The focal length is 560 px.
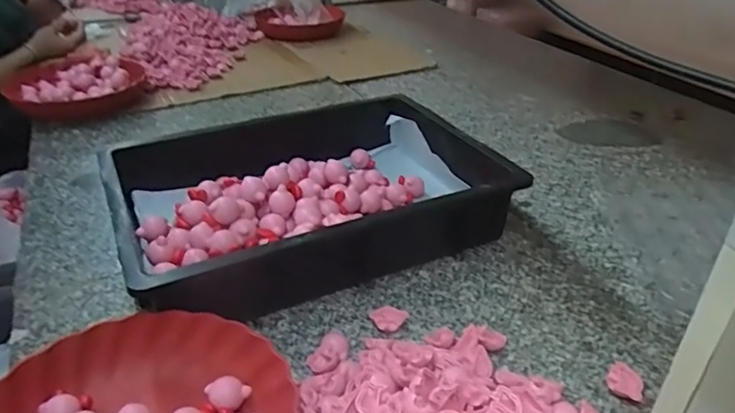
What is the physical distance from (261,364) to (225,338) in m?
0.05

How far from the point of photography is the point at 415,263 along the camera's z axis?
63.6 cm

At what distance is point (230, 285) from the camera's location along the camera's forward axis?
0.52 meters

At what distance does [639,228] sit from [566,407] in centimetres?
32.5

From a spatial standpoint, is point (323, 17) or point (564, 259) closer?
point (564, 259)

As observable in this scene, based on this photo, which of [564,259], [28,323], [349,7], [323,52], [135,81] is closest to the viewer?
[28,323]

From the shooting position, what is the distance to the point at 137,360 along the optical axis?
48.7 cm

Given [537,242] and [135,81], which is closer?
[537,242]

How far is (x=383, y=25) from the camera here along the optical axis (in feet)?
5.07

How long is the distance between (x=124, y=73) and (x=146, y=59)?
0.207 ft

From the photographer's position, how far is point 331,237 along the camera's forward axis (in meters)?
0.55

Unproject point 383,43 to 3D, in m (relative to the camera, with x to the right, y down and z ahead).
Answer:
(0.038, -0.391, 1.331)

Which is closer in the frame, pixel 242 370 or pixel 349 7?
pixel 242 370

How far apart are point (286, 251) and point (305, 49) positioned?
2.797 ft

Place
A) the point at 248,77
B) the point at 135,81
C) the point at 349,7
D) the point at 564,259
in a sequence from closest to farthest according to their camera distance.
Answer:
the point at 564,259
the point at 135,81
the point at 248,77
the point at 349,7

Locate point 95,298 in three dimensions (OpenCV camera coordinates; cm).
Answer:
(-28.3, 9.6, 58.0)

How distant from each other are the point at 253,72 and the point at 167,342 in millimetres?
774

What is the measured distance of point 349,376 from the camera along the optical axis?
18.42 inches

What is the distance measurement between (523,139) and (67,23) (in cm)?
96.9

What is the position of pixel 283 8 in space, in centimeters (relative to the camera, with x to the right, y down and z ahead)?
(-21.1, -49.8, 139.3)

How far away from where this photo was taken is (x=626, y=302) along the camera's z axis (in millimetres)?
591

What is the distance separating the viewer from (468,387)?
0.43 metres

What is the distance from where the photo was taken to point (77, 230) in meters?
0.68
